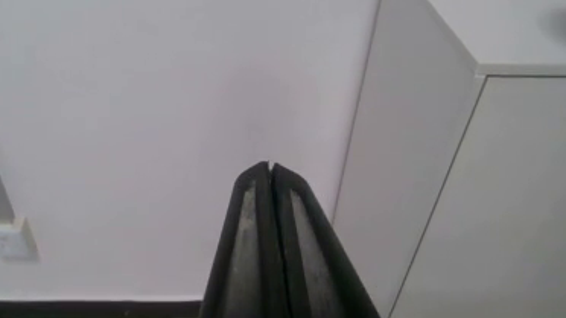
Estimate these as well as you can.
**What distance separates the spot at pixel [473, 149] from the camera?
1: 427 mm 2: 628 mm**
1

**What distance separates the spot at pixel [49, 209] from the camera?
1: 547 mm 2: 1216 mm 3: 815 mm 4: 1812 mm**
3

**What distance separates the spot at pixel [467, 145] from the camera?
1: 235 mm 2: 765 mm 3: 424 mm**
3

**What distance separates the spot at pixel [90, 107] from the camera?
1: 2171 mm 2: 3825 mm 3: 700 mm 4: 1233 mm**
3

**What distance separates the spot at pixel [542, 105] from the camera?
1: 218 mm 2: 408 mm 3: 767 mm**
2

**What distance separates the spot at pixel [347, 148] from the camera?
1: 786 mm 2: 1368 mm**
1

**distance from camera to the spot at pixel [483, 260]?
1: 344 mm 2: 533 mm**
2

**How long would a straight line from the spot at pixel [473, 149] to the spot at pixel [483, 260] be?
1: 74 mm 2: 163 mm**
2

